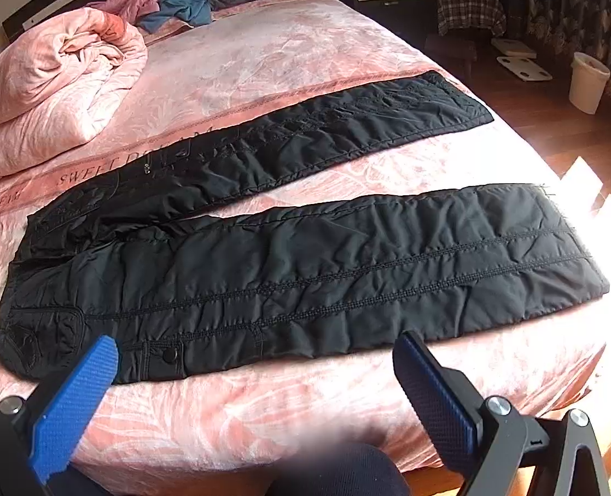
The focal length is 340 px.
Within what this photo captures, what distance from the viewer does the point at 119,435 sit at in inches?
11.34

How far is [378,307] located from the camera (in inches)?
13.30

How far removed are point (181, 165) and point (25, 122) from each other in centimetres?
61.5

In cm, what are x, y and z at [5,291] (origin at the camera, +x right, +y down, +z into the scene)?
(-56.1, 8.7, 44.3)

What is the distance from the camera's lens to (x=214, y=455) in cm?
28.9

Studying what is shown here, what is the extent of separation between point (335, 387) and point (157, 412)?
189 millimetres

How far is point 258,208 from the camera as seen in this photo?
0.465 m

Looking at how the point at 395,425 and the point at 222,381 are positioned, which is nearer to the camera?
the point at 395,425

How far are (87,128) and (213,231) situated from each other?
601 mm

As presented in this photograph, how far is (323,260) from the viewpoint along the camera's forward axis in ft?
1.277

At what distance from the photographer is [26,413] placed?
0.060 meters

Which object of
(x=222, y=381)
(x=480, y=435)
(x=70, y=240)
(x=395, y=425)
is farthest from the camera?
(x=70, y=240)

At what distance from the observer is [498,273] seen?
0.333m

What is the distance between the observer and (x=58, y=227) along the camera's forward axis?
0.484 meters

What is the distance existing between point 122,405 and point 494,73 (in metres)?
2.080

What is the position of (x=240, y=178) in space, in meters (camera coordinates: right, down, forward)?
(-0.094, -0.104, 0.484)

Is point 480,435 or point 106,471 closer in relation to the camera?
point 480,435

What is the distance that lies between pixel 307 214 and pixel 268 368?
0.200 meters

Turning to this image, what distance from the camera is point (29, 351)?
0.358 metres

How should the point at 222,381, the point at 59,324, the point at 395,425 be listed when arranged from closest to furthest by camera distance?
the point at 395,425
the point at 222,381
the point at 59,324

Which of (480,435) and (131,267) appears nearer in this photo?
(480,435)

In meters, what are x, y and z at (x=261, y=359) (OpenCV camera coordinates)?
(-0.043, 0.113, 0.327)

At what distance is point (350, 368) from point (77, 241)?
0.459m
